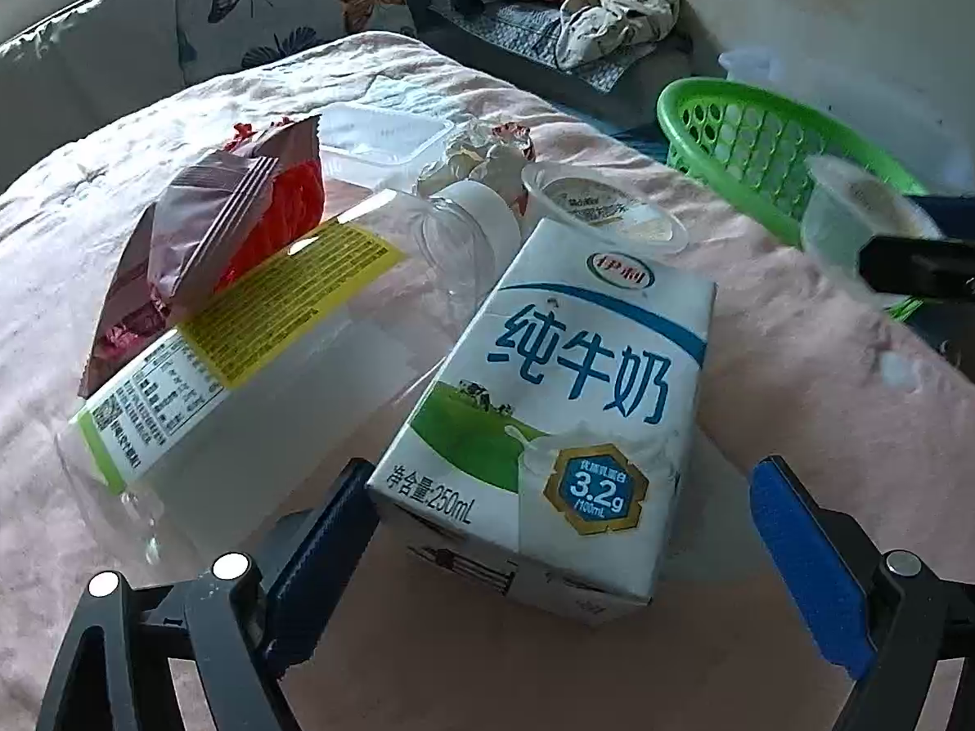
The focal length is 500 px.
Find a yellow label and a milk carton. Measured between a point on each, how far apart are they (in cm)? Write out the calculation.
Yellow label: at (275, 302), depth: about 11.2 cm
Milk carton: at (533, 476), depth: about 10.3 cm
Offset in the image plane: about 7.6 cm
Depth offset = 11.2 - 10.3 = 0.9 cm
Straight-line distance = sqrt(offset in the image plane^2 + depth offset^2) = sqrt(7.6^2 + 0.9^2) = 7.7 cm
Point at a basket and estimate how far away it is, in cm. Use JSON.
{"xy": [743, 140], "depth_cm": 42.5}
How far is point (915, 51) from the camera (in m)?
0.64
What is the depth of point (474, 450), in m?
0.10
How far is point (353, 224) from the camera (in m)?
0.14
